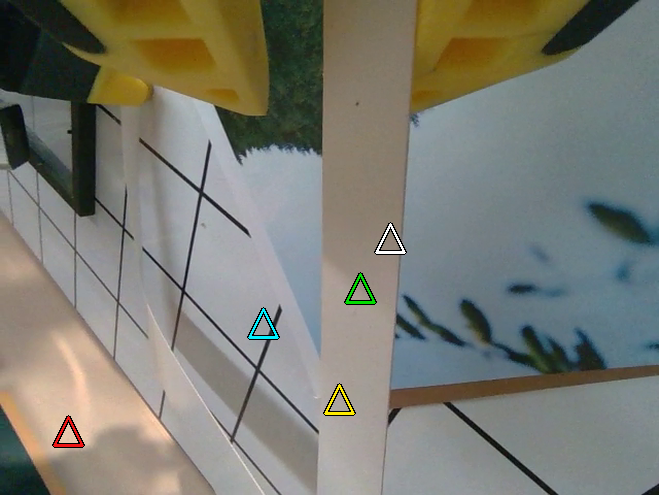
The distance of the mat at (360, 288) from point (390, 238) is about 1.1 cm.
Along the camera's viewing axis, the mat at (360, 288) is 7.4 cm out.
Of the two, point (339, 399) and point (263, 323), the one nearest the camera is point (339, 399).
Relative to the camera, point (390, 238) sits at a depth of 6.9 cm.
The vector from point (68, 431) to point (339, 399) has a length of 46.4 cm.
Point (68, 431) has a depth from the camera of 42.0 cm.
